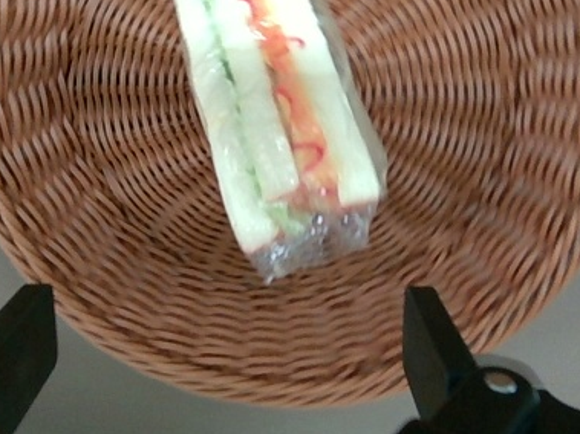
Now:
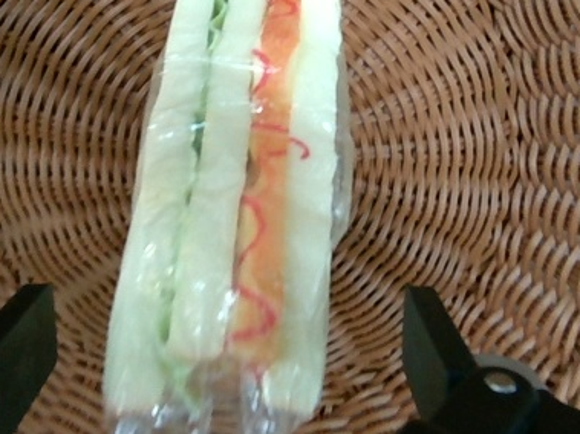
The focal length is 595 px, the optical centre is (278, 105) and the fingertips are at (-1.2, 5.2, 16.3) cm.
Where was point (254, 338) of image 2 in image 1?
[316, 166]
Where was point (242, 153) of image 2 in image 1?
[260, 64]
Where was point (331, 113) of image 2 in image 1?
[310, 10]
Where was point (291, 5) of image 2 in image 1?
out of view
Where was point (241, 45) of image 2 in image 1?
out of view
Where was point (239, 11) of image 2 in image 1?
out of view
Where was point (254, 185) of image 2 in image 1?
[277, 81]
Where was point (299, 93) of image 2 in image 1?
[279, 8]
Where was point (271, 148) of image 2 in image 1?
[276, 51]
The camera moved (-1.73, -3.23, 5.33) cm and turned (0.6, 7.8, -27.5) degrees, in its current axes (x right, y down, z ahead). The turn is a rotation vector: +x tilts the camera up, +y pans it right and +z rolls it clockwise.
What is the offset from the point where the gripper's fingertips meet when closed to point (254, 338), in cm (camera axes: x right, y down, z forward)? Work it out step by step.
In image 1: (316, 166)
Lens distortion: small
Without the rotation = (316, 166) rotated by (-0.6, -7.8, 27.5) degrees = (204, 164)
Parallax in y = 164 - 338 = -174 px
Pixels from centre = 164 - 105 = 59 px
Depth = (focal length × move down - pixels from centre × move ahead) / parallax = (595 × (-3.23) - 59 × 5.33) / (-174) = (-1921.85 - 314.47) / (-174) = -2236.32 / (-174) = 12.9 cm
Right of the camera = (x - centre x) × depth / focal length = (254 - 278) × 12.9 / 595 = -0.5 cm
Down from the camera = (y - centre y) × depth / focal length = (338 - 105) × 12.9 / 595 = 5.1 cm
Offset = (right, down, depth) - fingertips = (-0.5, 5.1, 12.9) - (-1.2, 5.2, 16.3) = (0.7, -0.1, -3.4) cm
Would the fingertips close on that exact spot? maybe
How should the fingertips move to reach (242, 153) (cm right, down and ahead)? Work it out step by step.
In image 1: (260, 64)
Lens distortion: small
Without the rotation = (260, 64) rotated by (-0.6, -7.8, 27.5) degrees = (201, 47)
Parallax in y = 47 - 153 = -106 px
Pixels from centre = 47 - 105 = -58 px
Depth = (focal length × move down - pixels from centre × move ahead) / parallax = (595 × (-3.23) - (-58) × 5.33) / (-106) = (-1921.85 - (-309.14)) / (-106) = -1612.71 / (-106) = 15.2 cm
Right of the camera = (x - centre x) × depth / focal length = (242 - 278) × 15.2 / 595 = -0.9 cm
Down from the camera = (y - centre y) × depth / focal length = (153 - 105) × 15.2 / 595 = 1.2 cm
Offset = (right, down, depth) - fingertips = (-0.9, 1.2, 15.2) - (-1.2, 5.2, 16.3) = (0.3, -4.0, -1.1) cm
Would the fingertips close on that exact spot? no
